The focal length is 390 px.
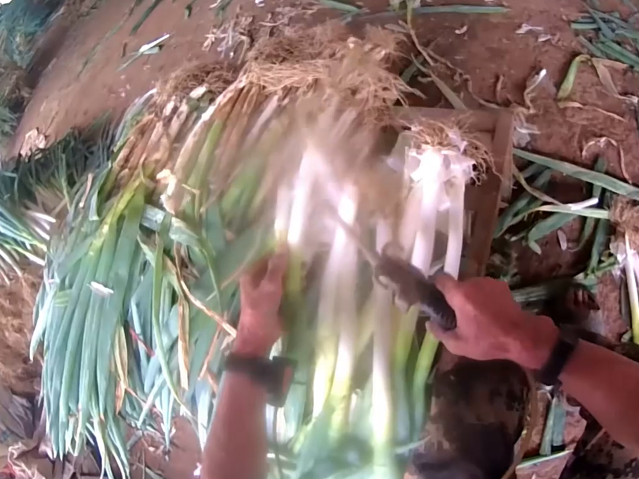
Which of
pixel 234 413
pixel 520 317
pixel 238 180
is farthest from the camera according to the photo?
pixel 238 180

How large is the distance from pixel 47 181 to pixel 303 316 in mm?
1763

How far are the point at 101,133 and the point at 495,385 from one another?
6.840 ft

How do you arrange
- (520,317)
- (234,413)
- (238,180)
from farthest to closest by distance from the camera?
(238,180) → (234,413) → (520,317)

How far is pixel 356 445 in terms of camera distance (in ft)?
1.85

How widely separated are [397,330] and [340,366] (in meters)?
0.11

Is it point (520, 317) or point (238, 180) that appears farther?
point (238, 180)

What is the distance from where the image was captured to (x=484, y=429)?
39.0 centimetres

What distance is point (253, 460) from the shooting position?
392 mm

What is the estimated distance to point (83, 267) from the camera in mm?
685

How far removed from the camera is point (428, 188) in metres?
0.49

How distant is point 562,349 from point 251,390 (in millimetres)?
350

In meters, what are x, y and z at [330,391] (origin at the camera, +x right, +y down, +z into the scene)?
(0.013, 0.233, 0.564)

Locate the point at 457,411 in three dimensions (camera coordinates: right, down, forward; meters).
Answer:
(0.158, 0.208, 0.409)

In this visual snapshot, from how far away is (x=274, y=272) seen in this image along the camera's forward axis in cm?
51.3

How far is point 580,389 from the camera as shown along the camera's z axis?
309 mm

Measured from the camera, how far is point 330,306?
548mm

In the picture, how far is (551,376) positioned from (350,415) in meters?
0.33

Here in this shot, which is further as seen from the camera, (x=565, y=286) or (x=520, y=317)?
(x=565, y=286)

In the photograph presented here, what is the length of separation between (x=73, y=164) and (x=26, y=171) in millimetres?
280

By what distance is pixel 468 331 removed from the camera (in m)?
0.39

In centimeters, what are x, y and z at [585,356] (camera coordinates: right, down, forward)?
(26.0, 12.5, 31.0)
